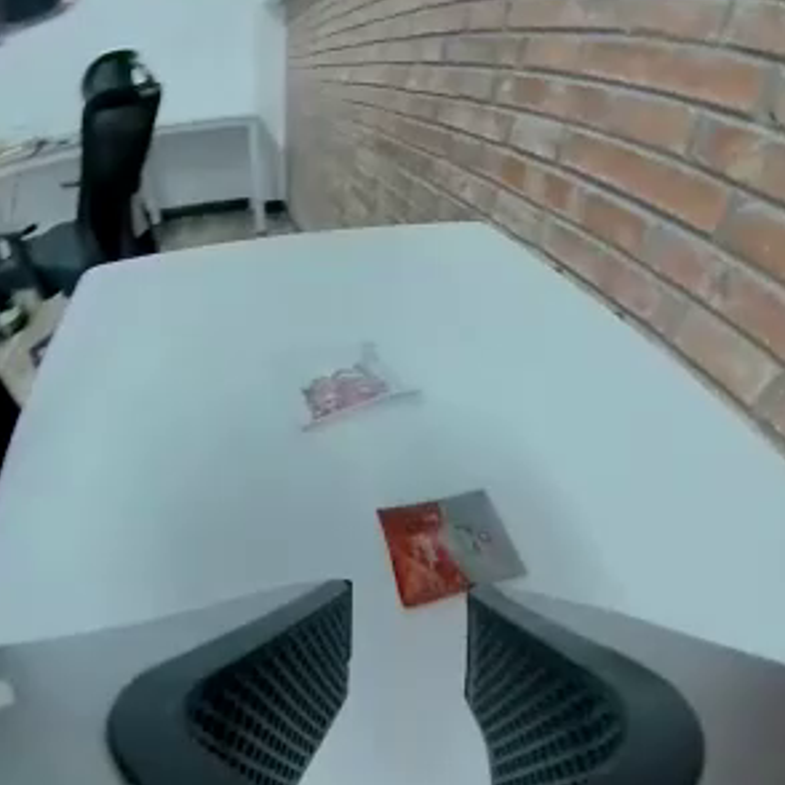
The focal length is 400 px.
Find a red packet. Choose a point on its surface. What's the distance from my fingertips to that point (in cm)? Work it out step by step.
Where the fingertips would meet: at (389, 591), depth ≈ 10.7 cm
Red packet: at (425, 575), depth ≈ 19.6 cm
Forward = object depth - fingertip depth = 19.6 - 10.7 = 8.9 cm
Right of the fingertips ≈ 1.3 cm
Down from the fingertips ≈ 3.6 cm
Distance = sqrt(forward^2 + right^2 + down^2) = sqrt(8.9^2 + 1.3^2 + 3.6^2) = 9.7 cm
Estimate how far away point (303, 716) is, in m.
0.086
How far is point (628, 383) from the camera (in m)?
0.331
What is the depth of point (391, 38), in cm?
75.4
